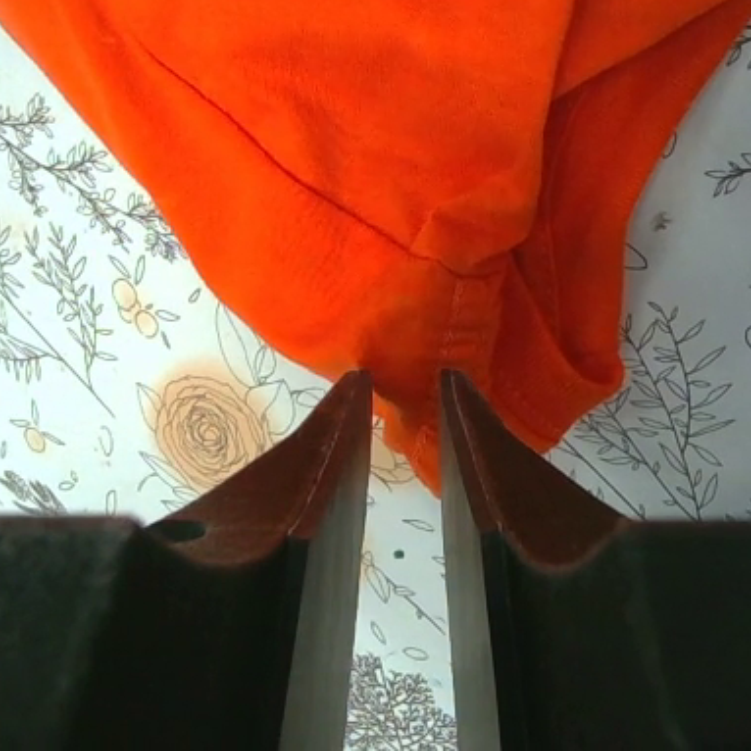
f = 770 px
What's the remaining forward stroke to the fabric at (424, 36) in cm? No need to be exact. Leave out the unit.
Answer:
5
